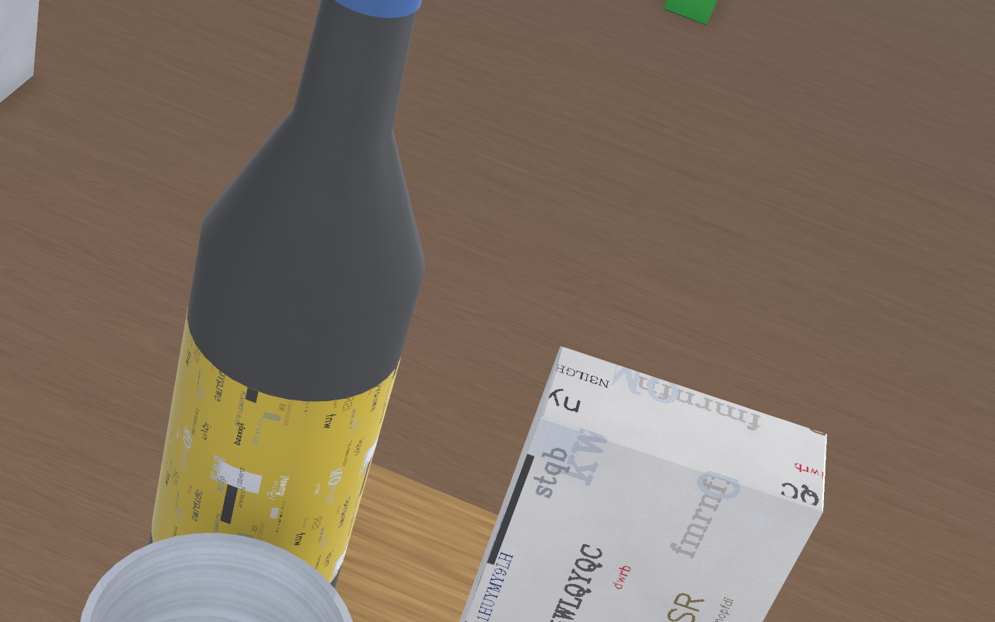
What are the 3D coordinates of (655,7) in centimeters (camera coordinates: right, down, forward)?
(29.9, -57.4, 299.4)

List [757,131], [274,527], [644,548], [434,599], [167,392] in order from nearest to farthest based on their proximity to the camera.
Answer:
1. [644,548]
2. [274,527]
3. [434,599]
4. [167,392]
5. [757,131]

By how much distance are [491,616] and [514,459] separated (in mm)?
1402

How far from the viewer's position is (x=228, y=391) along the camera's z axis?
529mm

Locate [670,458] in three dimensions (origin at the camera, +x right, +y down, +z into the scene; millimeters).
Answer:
(54, 46, 498)

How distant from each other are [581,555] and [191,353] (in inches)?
5.86

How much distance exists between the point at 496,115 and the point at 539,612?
205.2 cm

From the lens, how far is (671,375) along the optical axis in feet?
7.086

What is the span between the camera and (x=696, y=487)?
1.646 ft

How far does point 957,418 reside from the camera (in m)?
2.246

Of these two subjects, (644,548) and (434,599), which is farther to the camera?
(434,599)

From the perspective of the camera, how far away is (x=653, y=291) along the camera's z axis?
2298mm

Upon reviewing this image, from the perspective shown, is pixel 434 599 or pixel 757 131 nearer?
pixel 434 599

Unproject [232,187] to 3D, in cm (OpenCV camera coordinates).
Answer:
(-8.7, -4.0, 51.6)

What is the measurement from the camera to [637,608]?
0.539 metres

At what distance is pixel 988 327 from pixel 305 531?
2047mm

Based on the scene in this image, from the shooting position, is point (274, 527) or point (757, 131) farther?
point (757, 131)

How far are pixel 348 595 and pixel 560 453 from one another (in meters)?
0.195

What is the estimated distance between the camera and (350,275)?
0.502m

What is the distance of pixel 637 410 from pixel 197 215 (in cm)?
172.5

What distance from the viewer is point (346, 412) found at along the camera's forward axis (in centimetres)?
53.8

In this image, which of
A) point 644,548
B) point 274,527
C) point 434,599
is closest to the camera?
point 644,548

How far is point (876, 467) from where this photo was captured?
2.119 m
